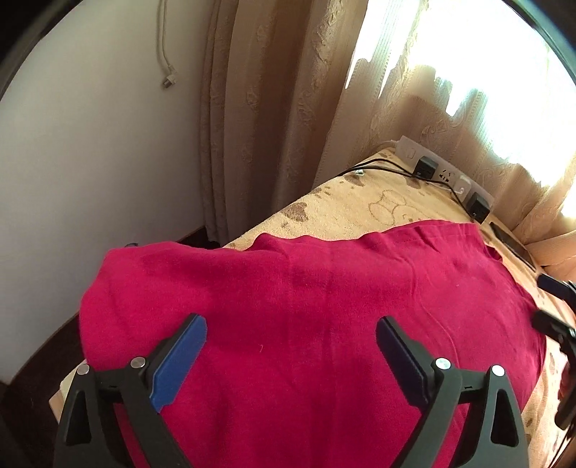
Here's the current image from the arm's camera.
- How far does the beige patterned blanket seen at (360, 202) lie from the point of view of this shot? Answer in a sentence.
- The range from the camera to the beige patterned blanket seen at (360, 202) is 25.3 cm.
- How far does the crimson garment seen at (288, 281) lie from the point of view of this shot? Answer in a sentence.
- The range from the camera to the crimson garment seen at (288, 281) is 13.7 cm.
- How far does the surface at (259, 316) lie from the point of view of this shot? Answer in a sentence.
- The range from the camera to the surface at (259, 316) is 12.1 cm.
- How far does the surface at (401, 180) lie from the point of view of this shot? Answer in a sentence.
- The range from the camera to the surface at (401, 180) is 33.1 cm.
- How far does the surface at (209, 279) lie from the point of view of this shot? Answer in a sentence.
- The range from the camera to the surface at (209, 279) is 13.0 cm.
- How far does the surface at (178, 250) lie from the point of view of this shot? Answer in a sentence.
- The range from the camera to the surface at (178, 250) is 14.1 cm.
